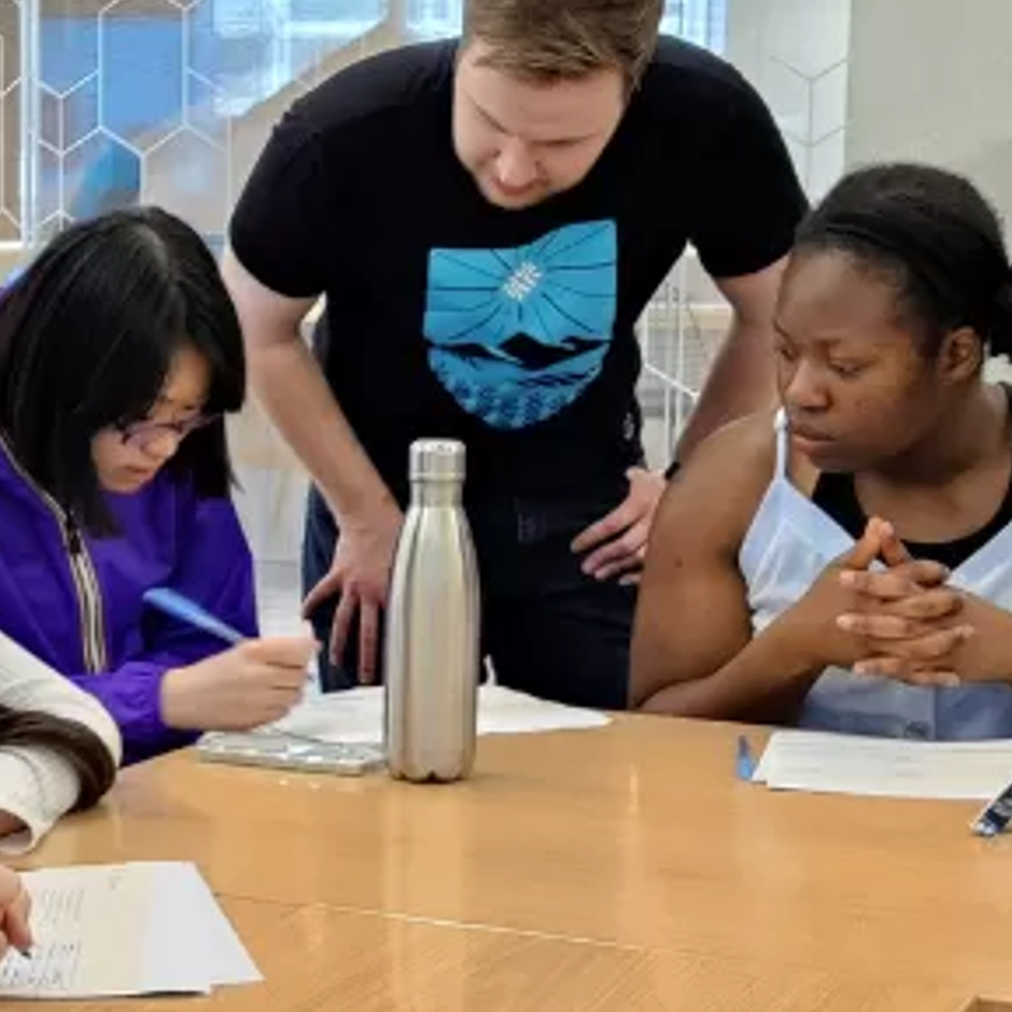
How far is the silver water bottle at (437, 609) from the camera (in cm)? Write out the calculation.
Edges: (433, 439), (431, 781)
True span ≈ 27.9 cm
Apparent span = √((433 - 431)² + (781 - 439)²) = 342 px
Focal length ≈ 2400 px
Distance = focal length × true span / apparent span = 2400 × 27.9 / 342 = 195.8 cm
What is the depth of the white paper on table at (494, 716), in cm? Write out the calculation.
Edges: (279, 722), (611, 716)
True span ≈ 31.4 cm
Apparent span = √((611 - 279)² + (722 - 716)²) = 332 px
Distance = focal length × true span / apparent span = 2400 × 31.4 / 332 = 227.0 cm
